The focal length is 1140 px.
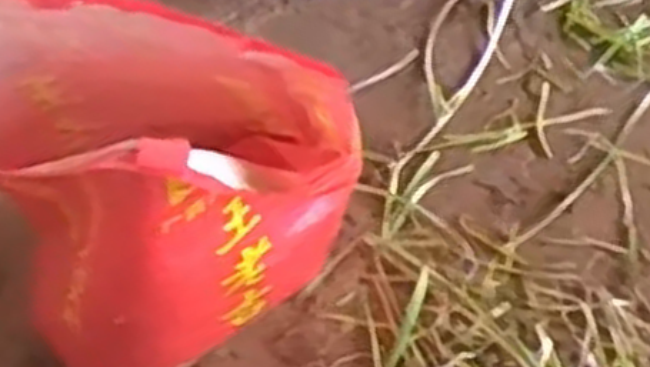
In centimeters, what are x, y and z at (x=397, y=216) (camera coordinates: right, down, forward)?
(7.1, 3.2, 111.1)

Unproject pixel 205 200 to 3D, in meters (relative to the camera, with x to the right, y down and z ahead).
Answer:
(-0.084, 0.012, 0.803)

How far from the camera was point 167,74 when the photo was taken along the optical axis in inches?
35.70

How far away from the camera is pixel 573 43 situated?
1239mm

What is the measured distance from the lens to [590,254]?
1065 millimetres

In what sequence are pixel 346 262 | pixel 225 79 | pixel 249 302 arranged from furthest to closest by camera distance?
pixel 346 262, pixel 249 302, pixel 225 79

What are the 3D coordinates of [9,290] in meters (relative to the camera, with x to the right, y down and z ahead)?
(-0.298, 0.102, 1.087)

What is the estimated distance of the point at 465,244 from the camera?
1078 mm

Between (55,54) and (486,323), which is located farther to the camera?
(486,323)

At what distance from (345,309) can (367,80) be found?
294mm

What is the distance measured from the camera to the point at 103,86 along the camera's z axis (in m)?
0.948

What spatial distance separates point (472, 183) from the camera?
114.0 cm

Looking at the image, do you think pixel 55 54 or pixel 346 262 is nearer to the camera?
pixel 55 54

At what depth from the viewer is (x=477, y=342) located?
101.1 cm

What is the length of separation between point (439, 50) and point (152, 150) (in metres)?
0.581

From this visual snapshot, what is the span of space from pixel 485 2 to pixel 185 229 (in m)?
0.599

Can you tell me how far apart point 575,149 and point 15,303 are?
1.860 ft

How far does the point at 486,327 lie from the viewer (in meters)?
1.019

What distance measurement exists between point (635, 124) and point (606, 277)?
0.194 m

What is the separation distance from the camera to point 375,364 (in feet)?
3.324

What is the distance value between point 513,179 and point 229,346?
1.088 feet

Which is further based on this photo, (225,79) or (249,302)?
(249,302)

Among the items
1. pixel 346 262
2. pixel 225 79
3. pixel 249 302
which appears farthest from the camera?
pixel 346 262
